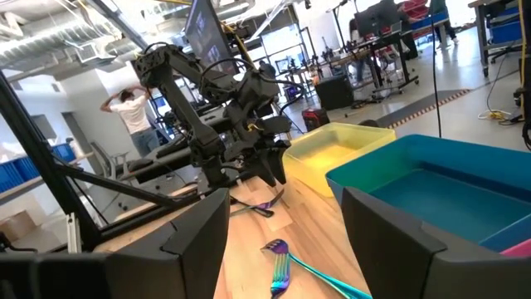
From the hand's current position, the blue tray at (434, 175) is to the right.
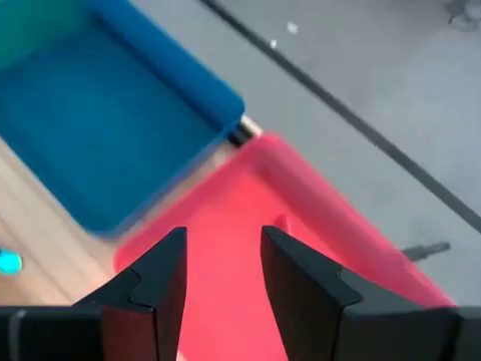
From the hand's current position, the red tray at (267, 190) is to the right.
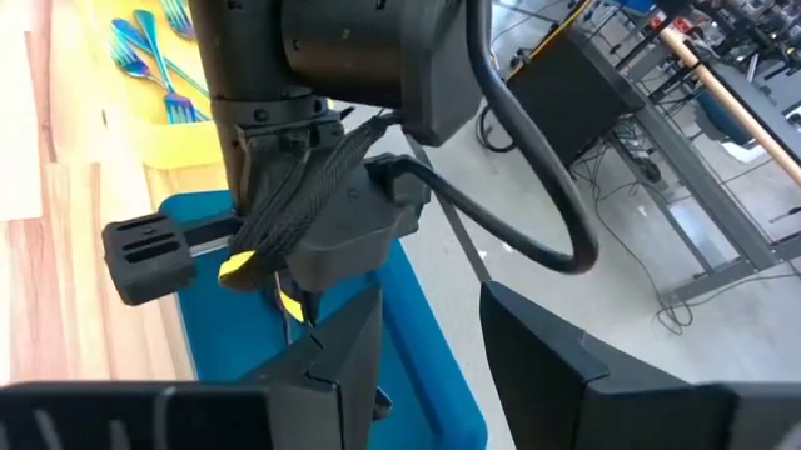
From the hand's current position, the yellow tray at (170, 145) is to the left.
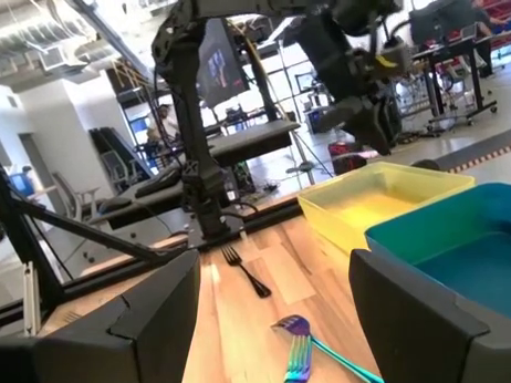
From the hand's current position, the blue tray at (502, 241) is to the right.
